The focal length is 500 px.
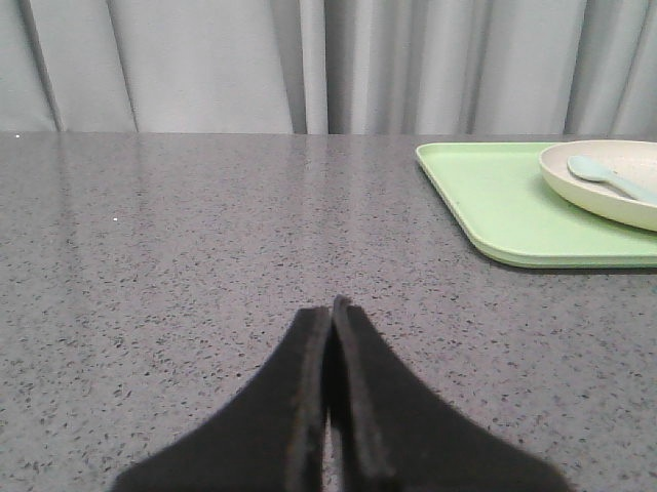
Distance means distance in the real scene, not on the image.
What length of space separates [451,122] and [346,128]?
0.452 feet

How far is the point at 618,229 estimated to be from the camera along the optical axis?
1.221 feet

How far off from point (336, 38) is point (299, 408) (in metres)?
0.60

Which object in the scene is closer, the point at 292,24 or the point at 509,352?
the point at 509,352

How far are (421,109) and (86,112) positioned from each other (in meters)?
0.42

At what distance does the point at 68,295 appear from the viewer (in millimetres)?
289

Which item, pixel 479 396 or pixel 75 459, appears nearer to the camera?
pixel 75 459

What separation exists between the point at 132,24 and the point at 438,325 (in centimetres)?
51.3

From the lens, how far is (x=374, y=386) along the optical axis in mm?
81

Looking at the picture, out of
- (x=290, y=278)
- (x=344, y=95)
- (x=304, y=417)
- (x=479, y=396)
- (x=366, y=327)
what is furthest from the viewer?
(x=344, y=95)

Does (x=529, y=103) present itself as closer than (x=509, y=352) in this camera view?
No

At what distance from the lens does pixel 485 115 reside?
0.68 m

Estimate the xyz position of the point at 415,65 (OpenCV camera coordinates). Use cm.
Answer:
(11.0, -20.3, 64.7)

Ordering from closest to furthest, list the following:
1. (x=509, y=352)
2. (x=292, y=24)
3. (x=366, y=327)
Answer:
(x=366, y=327) < (x=509, y=352) < (x=292, y=24)

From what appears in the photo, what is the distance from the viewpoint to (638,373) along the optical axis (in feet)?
0.76

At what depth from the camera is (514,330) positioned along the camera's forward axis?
10.29 inches

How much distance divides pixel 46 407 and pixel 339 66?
20.45 inches

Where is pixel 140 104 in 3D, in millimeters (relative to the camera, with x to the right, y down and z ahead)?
(-233, -147, 623)

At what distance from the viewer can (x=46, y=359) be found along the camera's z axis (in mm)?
238

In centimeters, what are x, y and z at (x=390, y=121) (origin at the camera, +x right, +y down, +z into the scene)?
(8.3, -13.7, 67.9)

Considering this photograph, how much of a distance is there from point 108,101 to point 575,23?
0.57 metres

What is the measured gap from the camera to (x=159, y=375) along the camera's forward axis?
228mm

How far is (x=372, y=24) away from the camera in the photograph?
0.60 m
